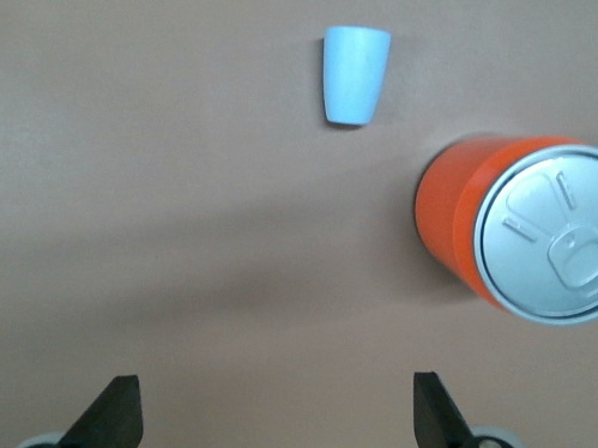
<question>Estimate how far the spot at (497,375) lies from the tall orange can at (533,228) in the physical scene. I need it in cm. Reply in plain English. If something is missing from the image, reply "skip".</question>
<answer>I'd say 32.6cm.</answer>
<question>Depth reading at the cup, in cm? Reply in plain English. If something is missing from the image, reply "skip".</question>
<answer>It's about 54.0cm away.</answer>
<question>For this image, determine the depth of the spot at (68,353). I need it in cm. Reply in plain English.</question>
<answer>66.4cm, roughly.</answer>
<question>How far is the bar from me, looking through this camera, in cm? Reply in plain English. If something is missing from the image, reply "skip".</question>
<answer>skip</answer>
